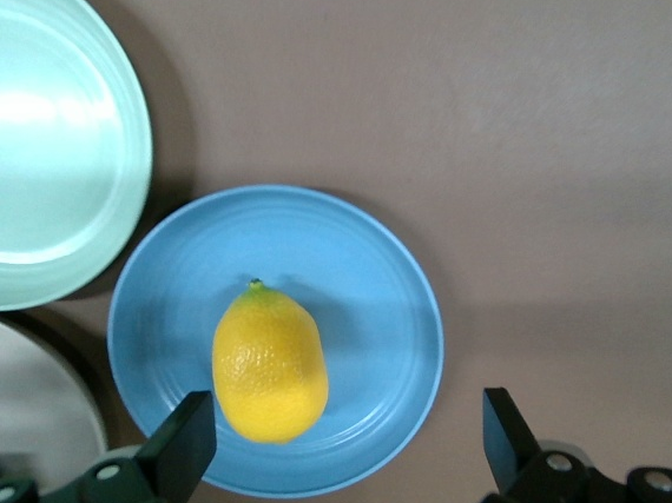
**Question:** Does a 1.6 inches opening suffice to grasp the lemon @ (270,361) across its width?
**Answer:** No.

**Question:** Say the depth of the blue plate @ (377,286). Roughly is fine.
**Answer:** 11 inches.

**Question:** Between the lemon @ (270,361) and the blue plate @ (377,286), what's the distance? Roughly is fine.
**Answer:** 3 inches.

